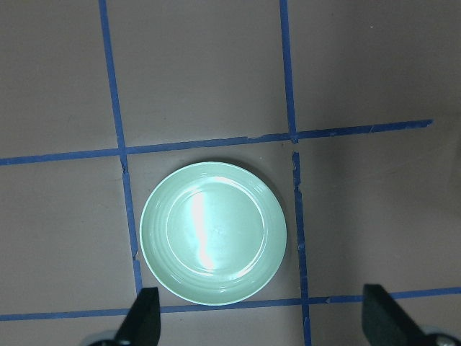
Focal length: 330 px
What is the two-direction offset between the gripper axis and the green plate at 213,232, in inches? Left by 1.6 inches, down by 2.4 inches
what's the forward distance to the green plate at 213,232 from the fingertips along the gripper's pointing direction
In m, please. 0.316 metres
